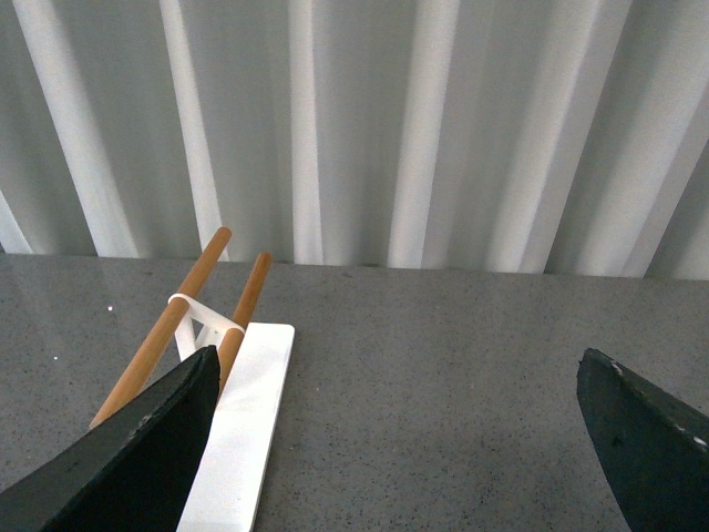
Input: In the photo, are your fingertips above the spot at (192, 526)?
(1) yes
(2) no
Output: 1
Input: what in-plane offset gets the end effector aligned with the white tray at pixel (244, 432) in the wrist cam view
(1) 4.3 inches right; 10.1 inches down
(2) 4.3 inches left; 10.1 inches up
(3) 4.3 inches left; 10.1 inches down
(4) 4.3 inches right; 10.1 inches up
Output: 3
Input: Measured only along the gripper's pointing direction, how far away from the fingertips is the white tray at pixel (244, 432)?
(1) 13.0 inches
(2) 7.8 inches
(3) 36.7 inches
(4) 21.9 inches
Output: 2
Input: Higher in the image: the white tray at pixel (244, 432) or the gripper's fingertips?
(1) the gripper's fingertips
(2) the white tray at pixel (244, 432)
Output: 1
